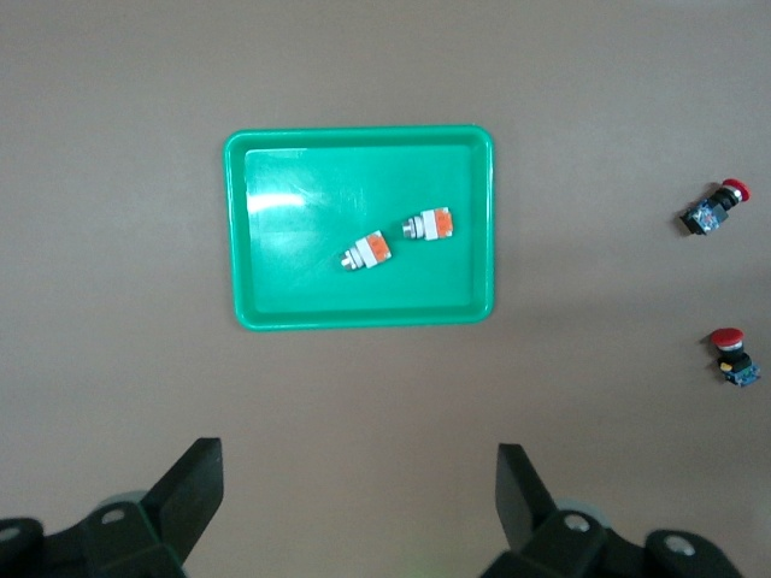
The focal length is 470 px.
Exceeds 70 centimetres in width: the green tray? Return a boolean.

False

